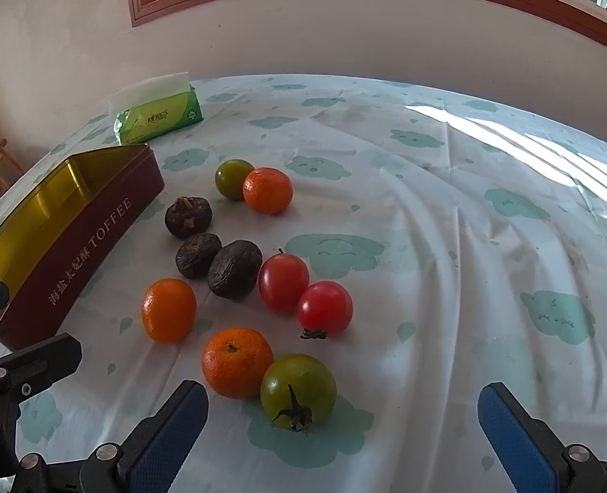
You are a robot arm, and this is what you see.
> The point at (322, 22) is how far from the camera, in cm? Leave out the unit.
68.9
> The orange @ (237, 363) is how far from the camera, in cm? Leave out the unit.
14.4
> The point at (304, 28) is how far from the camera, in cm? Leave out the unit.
71.6
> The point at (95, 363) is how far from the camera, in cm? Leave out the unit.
17.7
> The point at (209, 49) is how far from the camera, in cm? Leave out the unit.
83.6
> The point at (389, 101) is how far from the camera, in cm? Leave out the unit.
45.8
